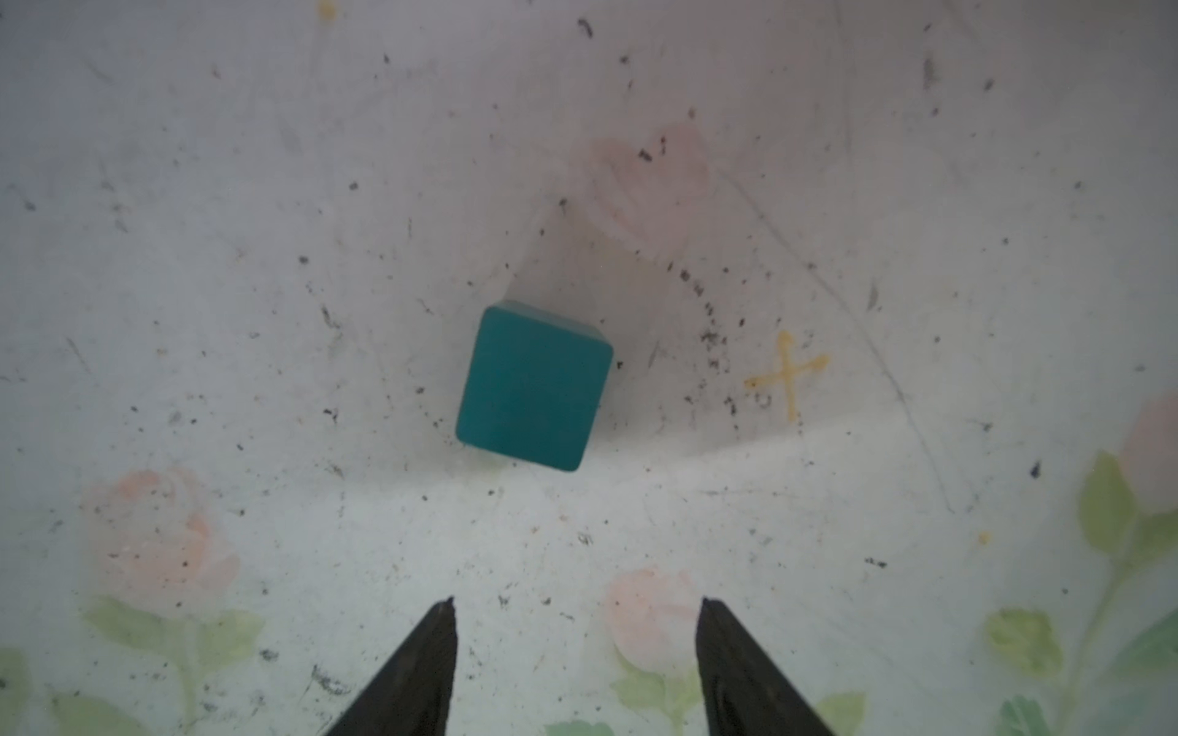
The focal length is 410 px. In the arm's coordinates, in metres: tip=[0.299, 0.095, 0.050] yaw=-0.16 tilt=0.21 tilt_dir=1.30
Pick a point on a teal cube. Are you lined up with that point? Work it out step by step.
Teal cube: pixel (532, 385)
Where the gripper would land: (570, 521)
Offset right in the picture ~ -0.009 m
Offset up in the picture ~ 0.049 m
Picture right, in the arm's axes = (cos(yaw), sin(yaw)) = (cos(-0.16), sin(-0.16)) = (0.987, -0.159)
Picture up, in the arm's axes = (-sin(yaw), cos(yaw)) = (0.159, 0.987)
Move = offset right * picture right + offset up * picture up = -0.009 * (0.987, -0.159) + 0.049 * (0.159, 0.987) = (-0.001, 0.050) m
New position = tip + move = (0.299, 0.095) + (-0.001, 0.050) = (0.298, 0.145) m
Length of the move = sqrt((-0.001)**2 + 0.050**2) = 0.050 m
Lined up (within 0.02 m)? 0.050 >= 0.02, so no
